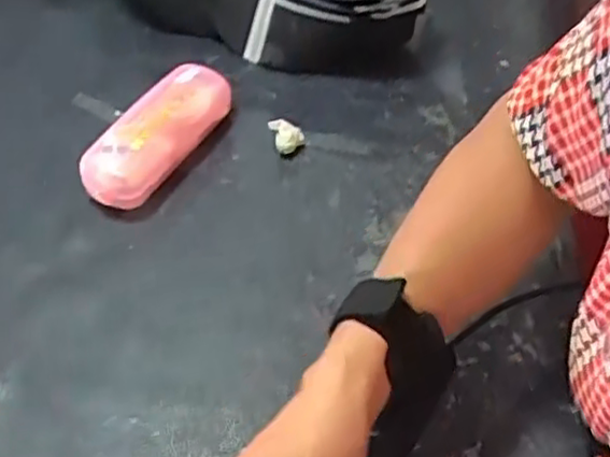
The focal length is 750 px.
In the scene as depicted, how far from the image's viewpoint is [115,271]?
49.8 centimetres

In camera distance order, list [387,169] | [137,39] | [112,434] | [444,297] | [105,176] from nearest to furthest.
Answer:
[444,297] → [112,434] → [105,176] → [387,169] → [137,39]

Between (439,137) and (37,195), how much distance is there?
30.0cm

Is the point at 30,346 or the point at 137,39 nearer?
the point at 30,346

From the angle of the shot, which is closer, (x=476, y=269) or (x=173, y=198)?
(x=476, y=269)

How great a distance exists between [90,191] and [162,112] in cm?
7.6

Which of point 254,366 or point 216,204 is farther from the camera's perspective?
point 216,204

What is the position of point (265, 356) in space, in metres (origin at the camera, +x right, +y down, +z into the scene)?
(-0.024, 0.078, 0.457)

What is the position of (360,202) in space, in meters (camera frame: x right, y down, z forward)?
(0.040, -0.018, 0.536)

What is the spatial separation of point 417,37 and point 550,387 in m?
0.317

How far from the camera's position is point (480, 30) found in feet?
2.166

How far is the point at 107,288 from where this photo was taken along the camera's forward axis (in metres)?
0.488

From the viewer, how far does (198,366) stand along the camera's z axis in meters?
0.458

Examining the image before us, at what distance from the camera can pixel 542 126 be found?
1.172ft

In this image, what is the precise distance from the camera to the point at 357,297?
0.356 metres

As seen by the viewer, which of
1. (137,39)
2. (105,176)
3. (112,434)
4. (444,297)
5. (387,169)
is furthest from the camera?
(137,39)

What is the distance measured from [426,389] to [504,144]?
13.0cm

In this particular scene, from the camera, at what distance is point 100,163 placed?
0.504 m

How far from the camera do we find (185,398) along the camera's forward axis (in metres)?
0.445

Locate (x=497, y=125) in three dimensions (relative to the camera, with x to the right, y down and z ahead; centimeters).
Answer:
(10.1, -5.4, 39.3)

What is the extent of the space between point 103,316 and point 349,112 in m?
0.239

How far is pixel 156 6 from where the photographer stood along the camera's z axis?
61.6 cm

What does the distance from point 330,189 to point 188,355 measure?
16.0cm
